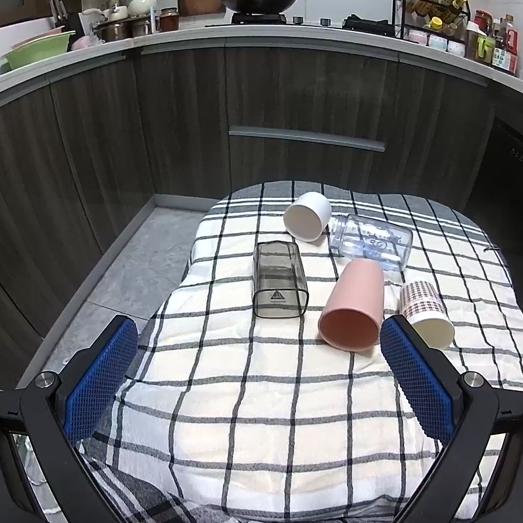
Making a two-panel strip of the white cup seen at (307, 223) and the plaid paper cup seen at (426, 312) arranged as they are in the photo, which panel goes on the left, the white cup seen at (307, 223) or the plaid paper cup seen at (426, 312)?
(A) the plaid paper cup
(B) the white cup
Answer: B
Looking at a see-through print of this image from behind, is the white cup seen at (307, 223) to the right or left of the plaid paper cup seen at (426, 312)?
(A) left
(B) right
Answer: B
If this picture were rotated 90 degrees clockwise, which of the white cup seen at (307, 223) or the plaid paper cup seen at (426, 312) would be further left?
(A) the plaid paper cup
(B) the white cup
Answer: A
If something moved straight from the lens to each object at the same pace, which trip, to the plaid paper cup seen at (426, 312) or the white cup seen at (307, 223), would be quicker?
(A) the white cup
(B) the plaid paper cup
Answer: B
